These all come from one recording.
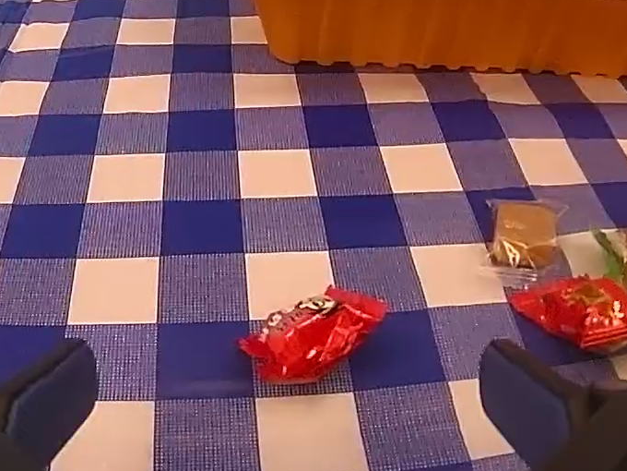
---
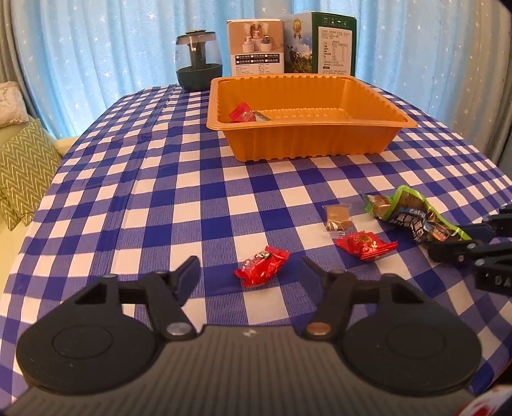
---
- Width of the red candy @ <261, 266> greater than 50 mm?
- no
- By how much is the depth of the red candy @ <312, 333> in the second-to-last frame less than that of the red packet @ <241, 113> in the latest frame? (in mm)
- 95 mm
